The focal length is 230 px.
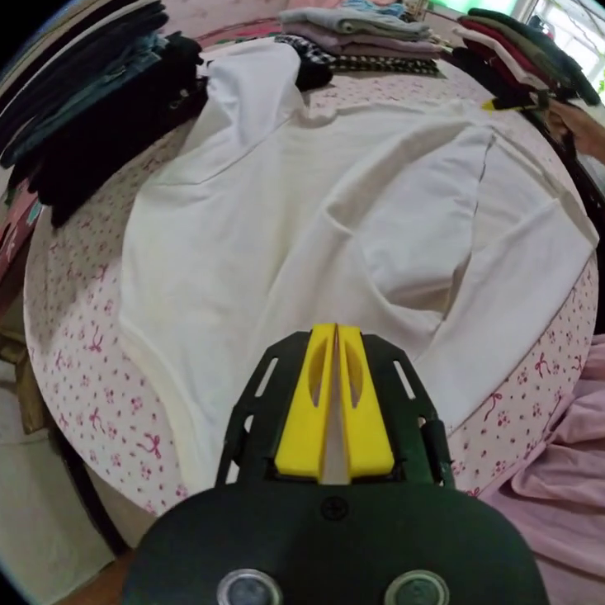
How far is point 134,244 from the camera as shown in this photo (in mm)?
263

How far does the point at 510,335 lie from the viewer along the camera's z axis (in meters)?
0.192

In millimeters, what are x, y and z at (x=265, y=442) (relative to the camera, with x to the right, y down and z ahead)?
(-13, 43, 64)

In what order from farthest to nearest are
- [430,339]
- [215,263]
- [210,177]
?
1. [210,177]
2. [215,263]
3. [430,339]

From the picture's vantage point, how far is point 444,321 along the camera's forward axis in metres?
0.196

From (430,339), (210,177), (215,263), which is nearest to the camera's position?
(430,339)

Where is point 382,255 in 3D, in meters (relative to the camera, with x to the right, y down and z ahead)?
(0.078, -0.048, 0.220)

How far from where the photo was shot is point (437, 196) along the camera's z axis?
0.806 feet

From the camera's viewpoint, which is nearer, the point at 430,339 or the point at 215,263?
the point at 430,339

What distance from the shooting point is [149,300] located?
0.739 ft

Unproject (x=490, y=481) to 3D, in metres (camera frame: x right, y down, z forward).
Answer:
(0.200, 0.192, 0.146)

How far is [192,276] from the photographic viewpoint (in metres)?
0.235

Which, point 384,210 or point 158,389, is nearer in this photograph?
point 158,389

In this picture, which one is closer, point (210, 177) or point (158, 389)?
point (158, 389)

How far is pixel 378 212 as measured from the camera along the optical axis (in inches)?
9.63

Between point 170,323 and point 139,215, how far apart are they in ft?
0.542

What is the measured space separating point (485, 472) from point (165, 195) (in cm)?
50.5

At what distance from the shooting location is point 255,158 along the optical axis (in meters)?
0.290

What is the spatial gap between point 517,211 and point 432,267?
21.8 cm

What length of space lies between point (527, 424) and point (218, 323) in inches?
14.25

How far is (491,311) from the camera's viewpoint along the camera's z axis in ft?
0.663

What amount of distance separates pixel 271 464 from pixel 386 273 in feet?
0.618

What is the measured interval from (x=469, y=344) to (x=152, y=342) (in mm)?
322
